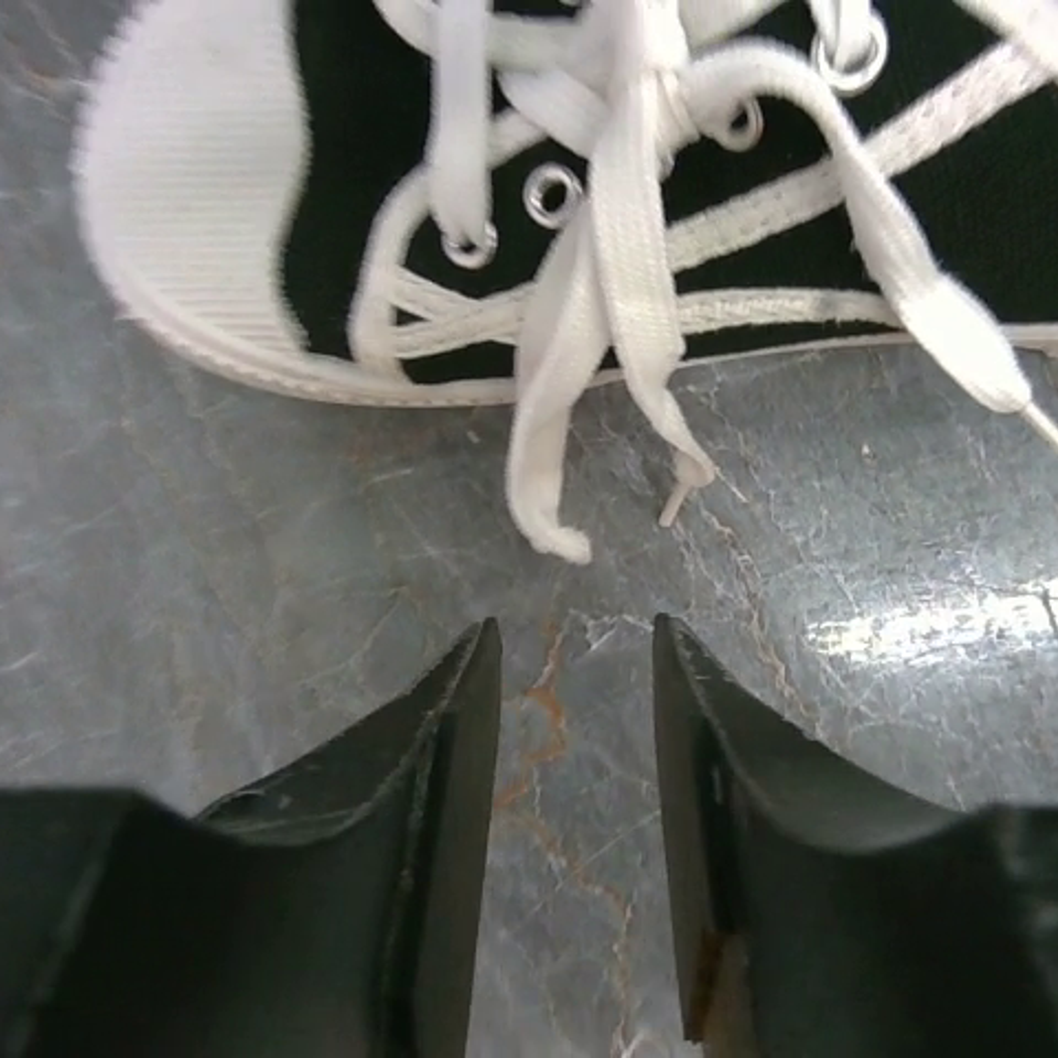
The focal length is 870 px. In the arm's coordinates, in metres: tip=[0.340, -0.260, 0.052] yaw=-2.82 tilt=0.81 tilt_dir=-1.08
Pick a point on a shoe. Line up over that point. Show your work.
Shoe: pixel (340, 219)
Going straight down, the gripper lands at: (610, 602)
Error right in the image ≈ -0.040 m
Error up in the image ≈ 0.072 m
Image right, in the arm's axes = (cos(yaw), sin(yaw)) = (cos(-2.82), sin(-2.82)) = (-0.949, -0.316)
Image up, in the arm's axes = (-sin(yaw), cos(yaw)) = (0.316, -0.949)
Move = error right · image right + error up · image up = -0.040 · (-0.949, -0.316) + 0.072 · (0.316, -0.949) = (0.061, -0.056) m
New position = tip + move = (0.340, -0.260) + (0.061, -0.056) = (0.401, -0.316) m
Length of the move = √(0.061² + (-0.056)²) = 0.083 m
Lined up already (within 0.02 m)? 0.083 ≥ 0.02, so no
